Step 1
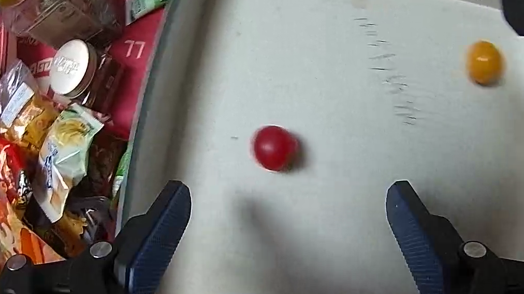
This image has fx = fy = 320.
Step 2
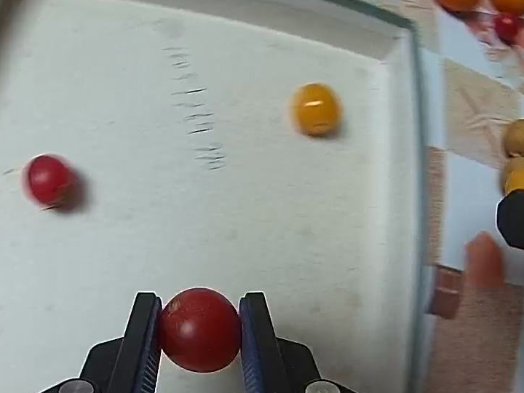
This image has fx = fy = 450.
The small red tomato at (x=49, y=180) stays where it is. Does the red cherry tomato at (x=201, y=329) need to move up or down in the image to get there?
Up
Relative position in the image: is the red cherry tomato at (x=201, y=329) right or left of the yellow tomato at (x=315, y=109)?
Left
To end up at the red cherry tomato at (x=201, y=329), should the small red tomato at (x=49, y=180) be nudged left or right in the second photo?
Right
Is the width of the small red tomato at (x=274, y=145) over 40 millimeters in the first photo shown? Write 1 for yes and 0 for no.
0
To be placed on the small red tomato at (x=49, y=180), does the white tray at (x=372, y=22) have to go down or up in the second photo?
Down
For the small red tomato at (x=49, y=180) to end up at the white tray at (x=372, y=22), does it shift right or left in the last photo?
Right
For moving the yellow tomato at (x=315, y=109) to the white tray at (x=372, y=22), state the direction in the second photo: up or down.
Up
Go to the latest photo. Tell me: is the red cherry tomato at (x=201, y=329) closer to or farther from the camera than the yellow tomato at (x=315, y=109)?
Closer
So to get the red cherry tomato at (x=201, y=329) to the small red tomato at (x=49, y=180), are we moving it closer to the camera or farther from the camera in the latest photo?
Farther
